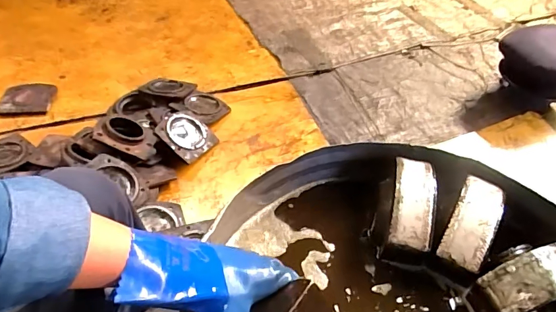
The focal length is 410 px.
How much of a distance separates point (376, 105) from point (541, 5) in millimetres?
1301

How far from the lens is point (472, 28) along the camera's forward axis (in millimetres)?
1846

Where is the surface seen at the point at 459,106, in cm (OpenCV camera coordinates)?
(61.5, -16.6, 138.7)

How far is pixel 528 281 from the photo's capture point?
51.8 cm

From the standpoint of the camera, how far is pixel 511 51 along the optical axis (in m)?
1.34

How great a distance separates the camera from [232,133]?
1257 mm

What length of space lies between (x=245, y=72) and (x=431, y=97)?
0.66m

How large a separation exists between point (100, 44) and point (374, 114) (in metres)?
1.15

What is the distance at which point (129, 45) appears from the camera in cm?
165.8

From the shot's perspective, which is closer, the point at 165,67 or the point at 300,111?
the point at 300,111

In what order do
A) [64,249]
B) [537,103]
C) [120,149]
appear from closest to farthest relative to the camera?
1. [64,249]
2. [120,149]
3. [537,103]

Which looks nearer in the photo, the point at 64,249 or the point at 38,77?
the point at 64,249

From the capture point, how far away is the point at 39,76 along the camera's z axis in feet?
4.94

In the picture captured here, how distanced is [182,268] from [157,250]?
0.105 ft

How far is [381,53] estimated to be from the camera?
5.216 feet

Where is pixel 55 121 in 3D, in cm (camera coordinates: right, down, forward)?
(-70.8, -11.0, 129.8)

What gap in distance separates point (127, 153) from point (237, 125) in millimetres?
376

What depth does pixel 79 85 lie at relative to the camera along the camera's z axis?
1469 millimetres

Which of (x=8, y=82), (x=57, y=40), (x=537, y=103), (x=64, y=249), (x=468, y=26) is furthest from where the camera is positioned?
(x=468, y=26)

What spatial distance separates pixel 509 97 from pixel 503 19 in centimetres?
70.6

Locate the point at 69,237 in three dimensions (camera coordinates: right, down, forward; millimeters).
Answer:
(-175, 68, 343)

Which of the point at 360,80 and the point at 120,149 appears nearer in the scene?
the point at 120,149

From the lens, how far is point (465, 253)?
1.834 feet
